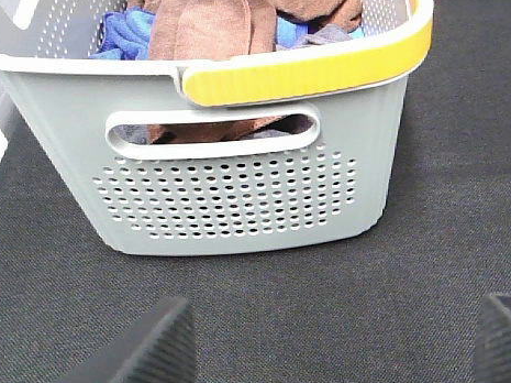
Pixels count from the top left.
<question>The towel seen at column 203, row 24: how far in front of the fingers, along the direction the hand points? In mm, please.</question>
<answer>373 millimeters forward.</answer>
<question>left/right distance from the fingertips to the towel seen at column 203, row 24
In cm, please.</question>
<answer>It comes to 10.2 centimeters left.</answer>
